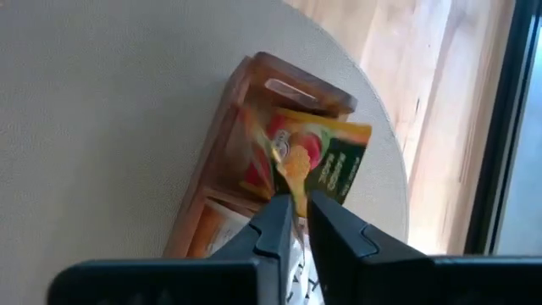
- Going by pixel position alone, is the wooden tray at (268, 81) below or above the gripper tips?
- above
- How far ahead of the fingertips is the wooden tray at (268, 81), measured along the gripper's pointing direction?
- 7.3 cm
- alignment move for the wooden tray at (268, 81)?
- 1.5 cm to the left, 3.8 cm up
